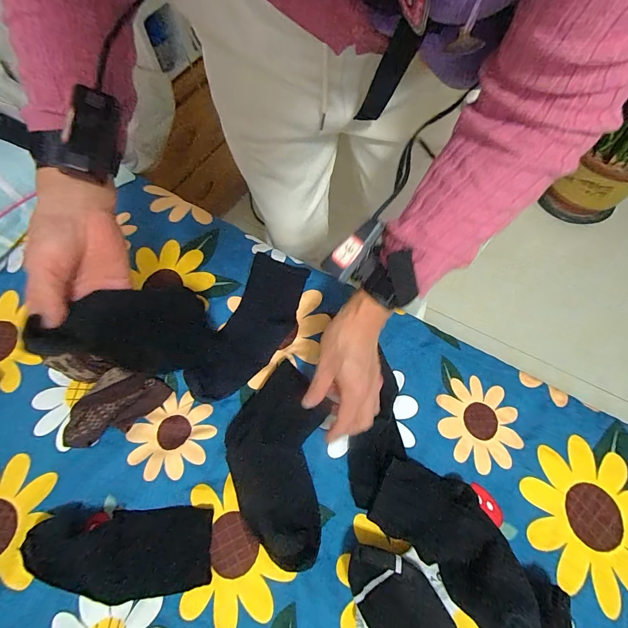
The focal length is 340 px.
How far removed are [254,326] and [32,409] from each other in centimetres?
30.3

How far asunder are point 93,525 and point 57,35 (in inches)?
18.72

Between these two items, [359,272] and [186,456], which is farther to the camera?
[186,456]

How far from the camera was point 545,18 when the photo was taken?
0.616 ft

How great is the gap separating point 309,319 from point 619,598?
452mm

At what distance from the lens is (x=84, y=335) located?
415mm

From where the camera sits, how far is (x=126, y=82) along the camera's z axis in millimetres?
312

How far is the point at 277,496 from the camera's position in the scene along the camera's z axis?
1.305 ft

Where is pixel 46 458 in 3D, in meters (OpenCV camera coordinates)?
(-0.331, 0.179, 0.423)

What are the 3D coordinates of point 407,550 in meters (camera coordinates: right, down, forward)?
(0.099, 0.250, 0.363)

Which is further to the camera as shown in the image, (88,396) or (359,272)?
(88,396)

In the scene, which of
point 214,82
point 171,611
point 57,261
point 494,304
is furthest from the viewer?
point 494,304

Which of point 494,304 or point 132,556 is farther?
point 494,304

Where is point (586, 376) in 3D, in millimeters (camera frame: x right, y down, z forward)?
(1021, 232, 1281)

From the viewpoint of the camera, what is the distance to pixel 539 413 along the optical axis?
0.43 m

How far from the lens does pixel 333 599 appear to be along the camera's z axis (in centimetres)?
36.1

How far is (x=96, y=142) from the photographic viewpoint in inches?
10.78

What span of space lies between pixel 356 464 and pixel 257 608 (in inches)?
6.96

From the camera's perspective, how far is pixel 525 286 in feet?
4.91

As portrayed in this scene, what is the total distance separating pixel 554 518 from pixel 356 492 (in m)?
0.22

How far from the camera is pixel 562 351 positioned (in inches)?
54.32

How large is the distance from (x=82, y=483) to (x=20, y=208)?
1.378 feet

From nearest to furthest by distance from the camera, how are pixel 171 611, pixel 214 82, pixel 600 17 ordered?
pixel 600 17, pixel 171 611, pixel 214 82
